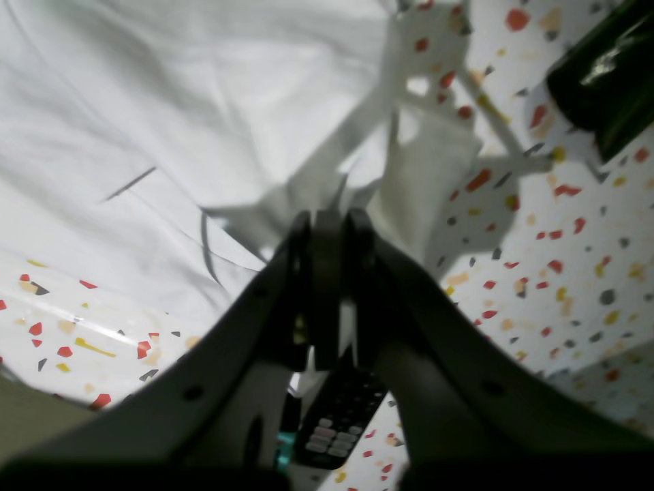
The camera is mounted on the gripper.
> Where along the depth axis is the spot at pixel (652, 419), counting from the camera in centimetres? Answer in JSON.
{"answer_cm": 34.7}
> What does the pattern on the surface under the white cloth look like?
It's white with scattered red, yellow, orange and dark grey chips, like terrazzo.
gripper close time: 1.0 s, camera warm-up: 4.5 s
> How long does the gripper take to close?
1.0 s
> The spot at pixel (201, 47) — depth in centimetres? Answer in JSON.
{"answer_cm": 21.6}
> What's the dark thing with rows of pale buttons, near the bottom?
It looks like a remote control.
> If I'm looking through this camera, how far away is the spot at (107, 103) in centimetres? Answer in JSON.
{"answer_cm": 22.1}
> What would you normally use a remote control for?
operating a TV or similar device
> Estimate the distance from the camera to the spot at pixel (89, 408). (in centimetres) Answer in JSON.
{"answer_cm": 30.1}
